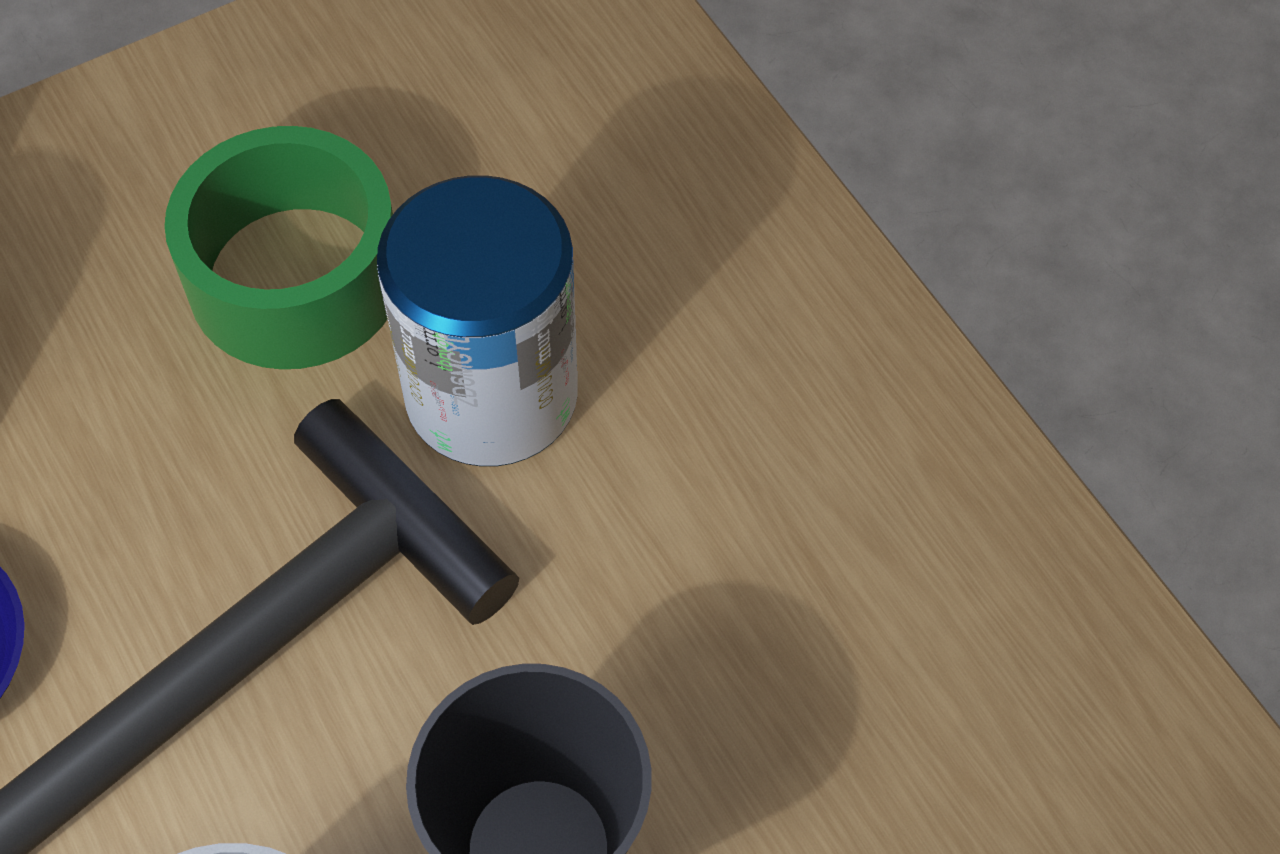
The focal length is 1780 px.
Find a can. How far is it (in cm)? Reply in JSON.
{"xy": [482, 317], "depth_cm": 65.3}
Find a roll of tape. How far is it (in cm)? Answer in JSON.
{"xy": [259, 191], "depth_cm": 79.3}
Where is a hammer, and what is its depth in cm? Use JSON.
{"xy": [267, 620], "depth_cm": 68.6}
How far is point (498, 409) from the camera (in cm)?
70.2
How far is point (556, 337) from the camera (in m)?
0.684
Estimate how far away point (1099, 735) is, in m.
0.692
